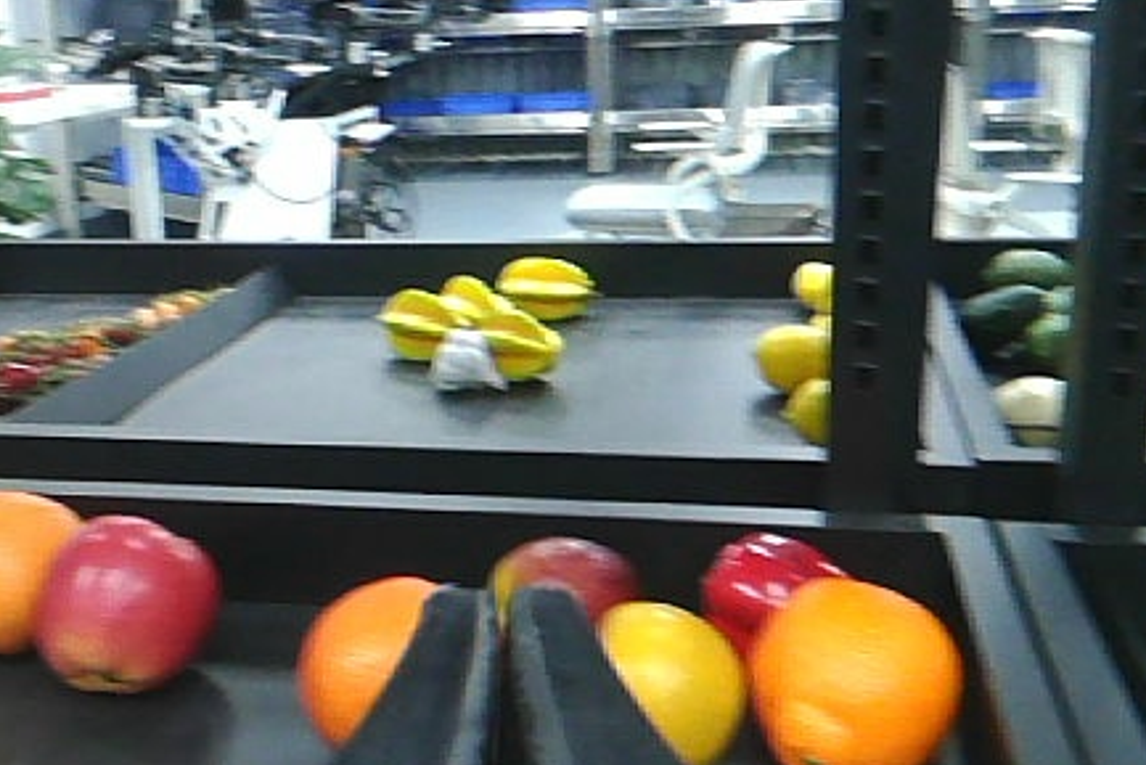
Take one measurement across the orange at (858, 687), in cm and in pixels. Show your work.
Actual span ≈ 9.2 cm
Edge pixels: (752, 652), (952, 719)
Span in the image = √((952 − 752)² + (719 − 652)²) = 211 px
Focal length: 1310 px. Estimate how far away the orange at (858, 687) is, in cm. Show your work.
Distance = focal length × actual span ÷ span in the image = 1310 × 9.2 ÷ 211 = 57.1 cm
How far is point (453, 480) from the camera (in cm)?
89.1
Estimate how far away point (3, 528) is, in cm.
75.7
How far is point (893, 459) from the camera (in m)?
0.751
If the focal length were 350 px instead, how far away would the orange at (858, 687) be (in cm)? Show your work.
Distance = focal length × actual span ÷ span in the image = 350 × 9.2 ÷ 211 = 15.3 cm
